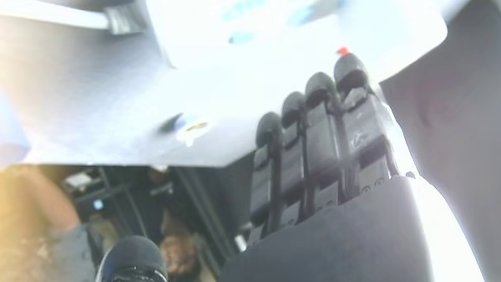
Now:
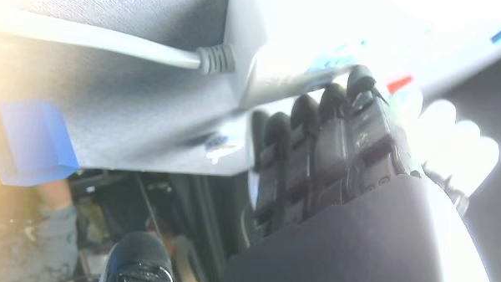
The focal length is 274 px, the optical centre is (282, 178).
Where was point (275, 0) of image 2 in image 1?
out of view
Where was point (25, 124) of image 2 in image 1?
out of view
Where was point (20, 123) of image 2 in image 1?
out of view
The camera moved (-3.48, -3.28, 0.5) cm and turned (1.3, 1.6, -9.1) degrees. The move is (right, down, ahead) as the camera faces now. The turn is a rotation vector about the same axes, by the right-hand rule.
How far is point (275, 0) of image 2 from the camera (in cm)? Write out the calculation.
Match in image 1: out of view, so can't triangulate
Estimated depth: about 10.2 cm
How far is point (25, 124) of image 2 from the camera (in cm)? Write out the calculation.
Match in image 1: out of view, so can't triangulate
Estimated depth: about 12.7 cm
